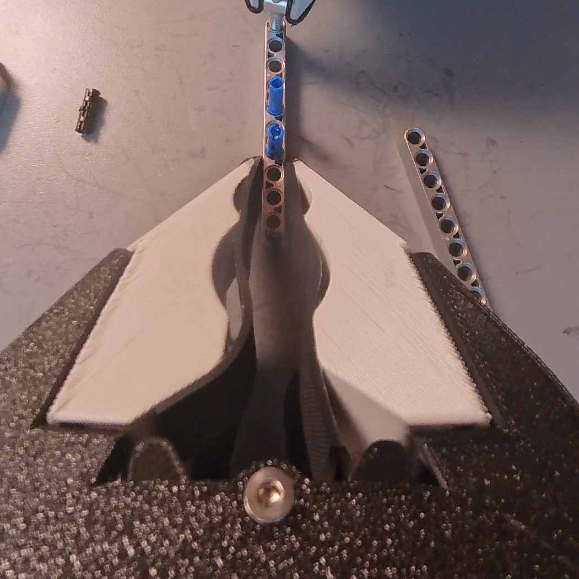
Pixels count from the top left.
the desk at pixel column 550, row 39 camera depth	162 millimetres
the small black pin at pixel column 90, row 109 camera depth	142 millimetres
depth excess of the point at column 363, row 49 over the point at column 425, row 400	84 millimetres
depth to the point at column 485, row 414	70 millimetres
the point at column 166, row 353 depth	76 millimetres
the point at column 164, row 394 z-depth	71 millimetres
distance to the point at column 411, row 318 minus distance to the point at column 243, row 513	28 millimetres
